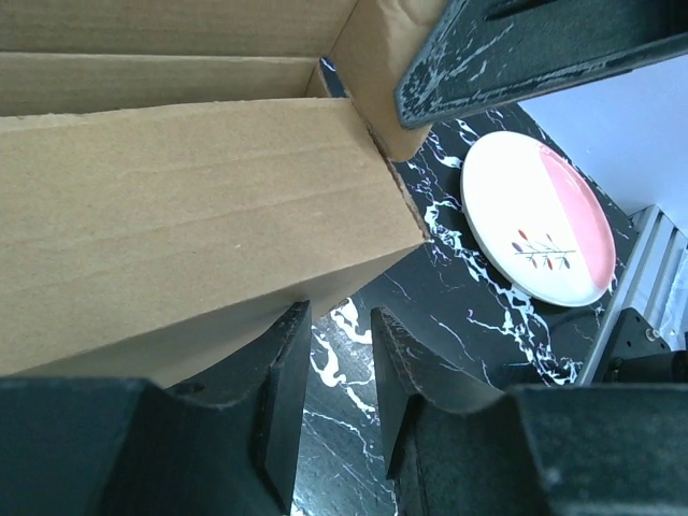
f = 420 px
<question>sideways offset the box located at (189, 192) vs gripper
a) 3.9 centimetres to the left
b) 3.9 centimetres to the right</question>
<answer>a</answer>
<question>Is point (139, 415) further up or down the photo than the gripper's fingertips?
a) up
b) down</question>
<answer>b</answer>
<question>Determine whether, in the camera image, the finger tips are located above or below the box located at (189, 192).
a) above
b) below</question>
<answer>b</answer>
